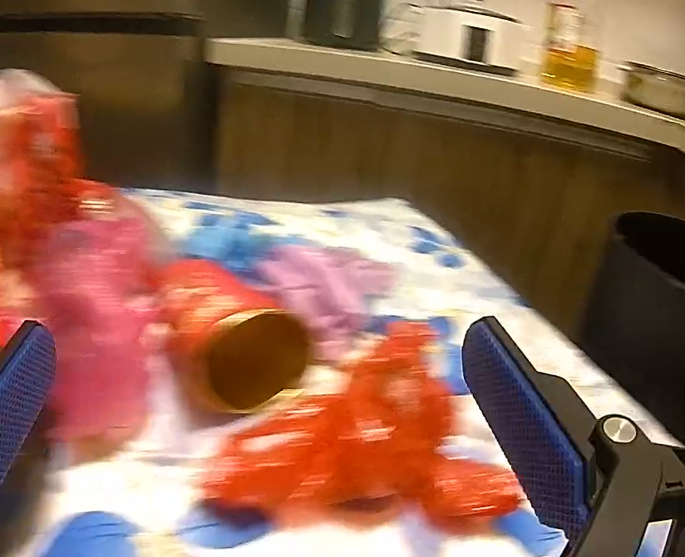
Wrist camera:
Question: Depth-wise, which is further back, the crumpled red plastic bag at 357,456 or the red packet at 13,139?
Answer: the red packet

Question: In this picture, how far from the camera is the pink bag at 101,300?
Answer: around 0.208 metres

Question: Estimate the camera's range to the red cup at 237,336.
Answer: around 0.239 metres

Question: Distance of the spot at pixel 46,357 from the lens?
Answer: around 0.100 metres

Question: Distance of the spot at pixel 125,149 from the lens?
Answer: around 0.897 metres

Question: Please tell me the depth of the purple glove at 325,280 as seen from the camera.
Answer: around 0.315 metres

